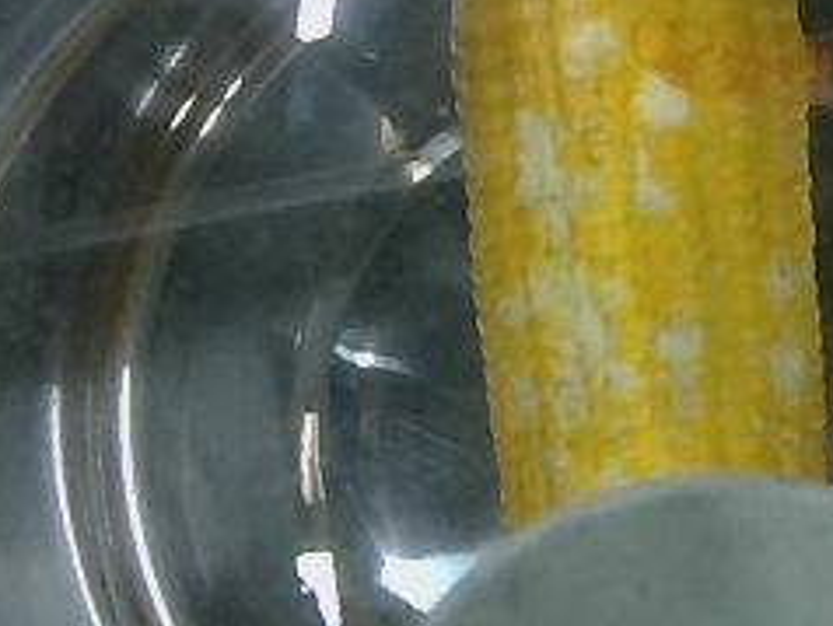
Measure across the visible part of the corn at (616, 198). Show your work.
Actual span ≈ 4.7 cm
Endpoints: (471, 212), (805, 182)
Apparent span = √((805 − 471)² + (212 − 182)²) = 335 px
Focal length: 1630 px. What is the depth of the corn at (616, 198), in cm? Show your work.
Distance = focal length × actual span / apparent span = 1630 × 4.7 / 335 = 22.9 cm
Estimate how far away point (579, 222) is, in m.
0.22
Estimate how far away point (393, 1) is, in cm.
22.4
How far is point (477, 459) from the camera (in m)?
0.28
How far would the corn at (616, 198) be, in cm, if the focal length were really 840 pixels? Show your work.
Distance = focal length × actual span / apparent span = 840 × 4.7 / 335 = 11.8 cm
